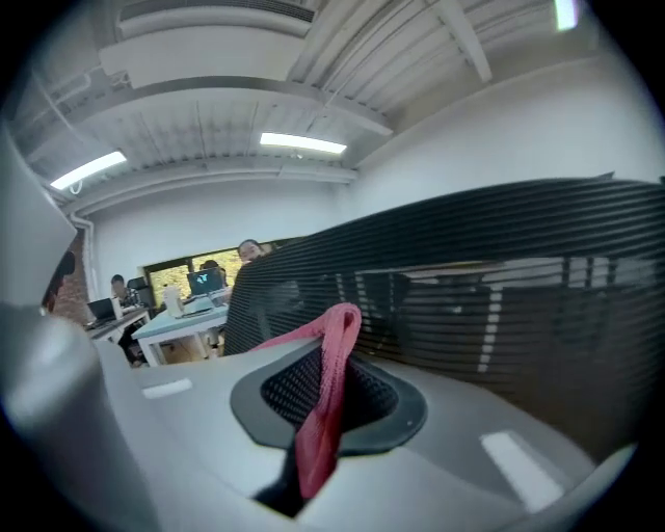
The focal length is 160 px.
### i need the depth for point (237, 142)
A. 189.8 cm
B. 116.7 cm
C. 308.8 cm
A

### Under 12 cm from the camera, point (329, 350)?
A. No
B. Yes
B

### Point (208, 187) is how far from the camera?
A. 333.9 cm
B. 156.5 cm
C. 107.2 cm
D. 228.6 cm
D

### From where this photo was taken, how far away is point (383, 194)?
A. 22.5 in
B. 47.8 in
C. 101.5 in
C

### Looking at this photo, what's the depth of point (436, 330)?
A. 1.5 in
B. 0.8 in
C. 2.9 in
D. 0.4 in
C

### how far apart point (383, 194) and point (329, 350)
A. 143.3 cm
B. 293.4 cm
B

